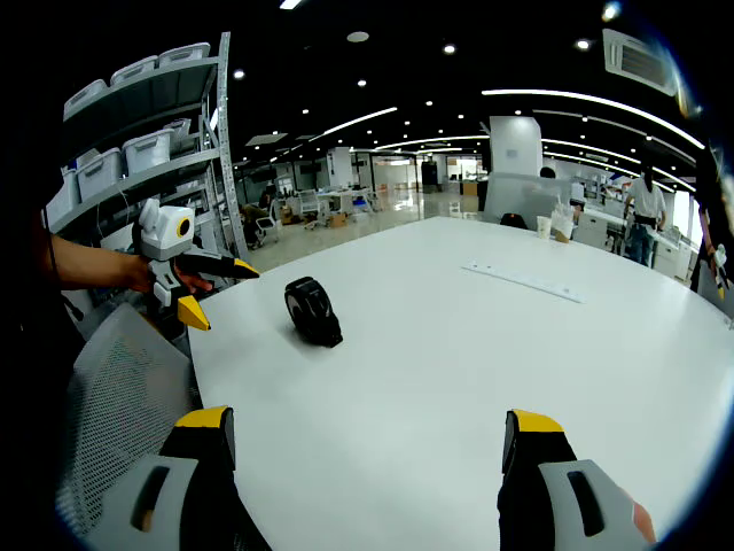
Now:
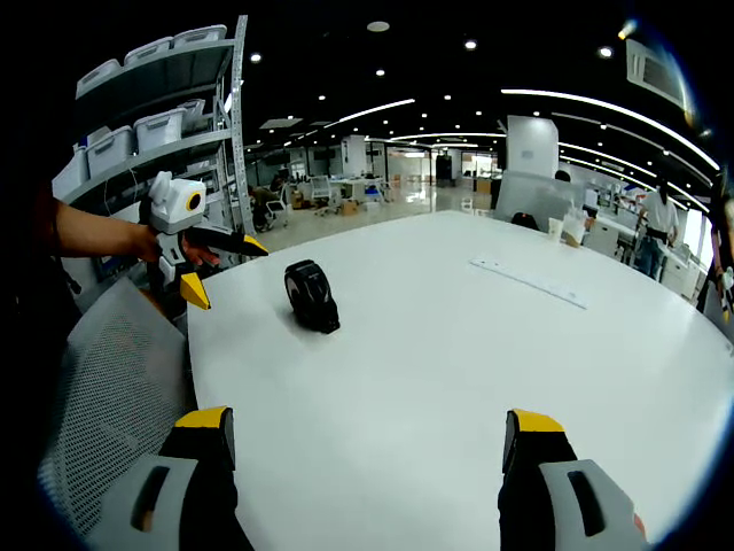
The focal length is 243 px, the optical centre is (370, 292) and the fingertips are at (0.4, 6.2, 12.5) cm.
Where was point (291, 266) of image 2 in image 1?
[291, 284]
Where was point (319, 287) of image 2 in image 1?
[320, 303]
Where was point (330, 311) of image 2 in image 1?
[333, 325]
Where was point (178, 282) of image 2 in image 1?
[175, 306]
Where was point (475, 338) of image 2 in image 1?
[473, 340]
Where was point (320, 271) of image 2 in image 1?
[320, 287]
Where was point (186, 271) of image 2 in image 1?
[182, 294]
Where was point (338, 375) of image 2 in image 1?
[344, 386]
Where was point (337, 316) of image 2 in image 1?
[340, 329]
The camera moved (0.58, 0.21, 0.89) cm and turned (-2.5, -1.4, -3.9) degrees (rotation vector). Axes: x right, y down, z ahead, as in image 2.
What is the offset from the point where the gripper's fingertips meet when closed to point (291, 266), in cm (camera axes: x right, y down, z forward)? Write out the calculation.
Same point in image 1: (291, 284)
Lens distortion: small
With the camera's turn undone = (291, 284) rotated by (2.5, 1.4, 3.9) degrees = (298, 268)
Parallax in x = 298 - 291 = 7 px, too small to triangulate
Depth by eye ≈ 33.9 cm
Right of the camera ≈ -11.4 cm
Down from the camera ≈ -3.7 cm
From the fingertips = (right, down, depth) - fingertips = (-11.4, -3.7, 33.9) - (0.4, 6.2, 12.5) = (-11.8, -9.9, 21.4) cm
Between the fingers? no
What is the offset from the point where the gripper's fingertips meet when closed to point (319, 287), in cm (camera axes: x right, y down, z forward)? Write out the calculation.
Same point in image 1: (320, 303)
Lens distortion: small
With the camera's turn undone = (320, 303) rotated by (2.5, 1.4, 3.9) degrees = (326, 289)
Parallax in x = 326 - 319 = 7 px, too small to triangulate
Depth by eye ≈ 31.8 cm
Right of the camera = (x - centre x) * depth / focal length = (319 - 370) * 31.8 / 243 = -6.7 cm
Down from the camera = (y - centre y) * depth / focal length = (287 - 292) * 31.8 / 243 = -0.7 cm
From the fingertips = (right, down, depth) - fingertips = (-6.7, -0.7, 31.8) - (0.4, 6.2, 12.5) = (-7.1, -6.9, 19.3) cm
Between the fingers? no
